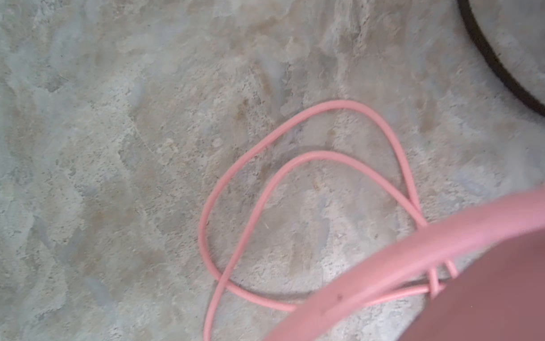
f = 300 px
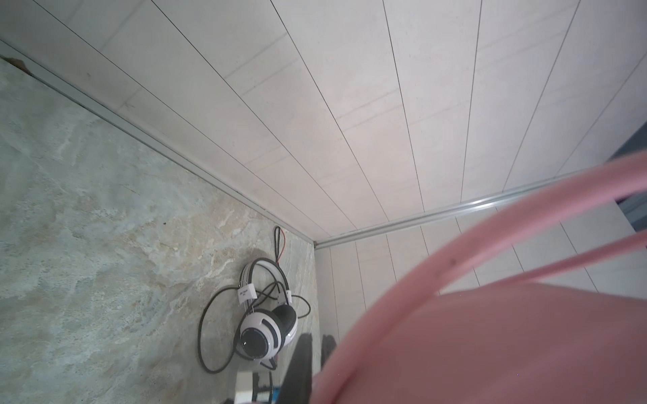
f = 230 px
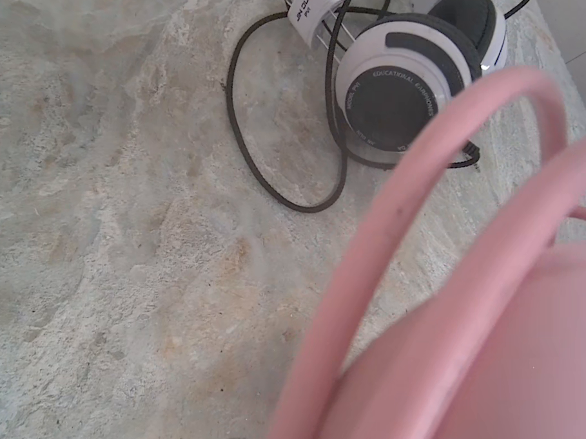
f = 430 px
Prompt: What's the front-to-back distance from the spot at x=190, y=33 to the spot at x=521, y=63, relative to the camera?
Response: 0.238 meters.

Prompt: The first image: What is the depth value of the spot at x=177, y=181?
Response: 0.177 meters.

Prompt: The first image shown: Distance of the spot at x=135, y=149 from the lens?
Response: 0.183 meters.

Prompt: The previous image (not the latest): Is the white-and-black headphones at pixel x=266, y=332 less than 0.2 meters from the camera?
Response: No.

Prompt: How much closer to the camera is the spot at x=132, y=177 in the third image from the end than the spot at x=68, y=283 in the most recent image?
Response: 0.048 meters.

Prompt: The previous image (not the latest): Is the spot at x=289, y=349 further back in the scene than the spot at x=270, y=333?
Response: Yes.

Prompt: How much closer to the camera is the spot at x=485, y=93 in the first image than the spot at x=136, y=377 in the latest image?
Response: 0.081 meters.

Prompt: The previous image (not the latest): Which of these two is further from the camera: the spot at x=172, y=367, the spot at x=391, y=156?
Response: The spot at x=391, y=156.

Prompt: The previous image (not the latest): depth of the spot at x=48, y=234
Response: 0.290 meters.

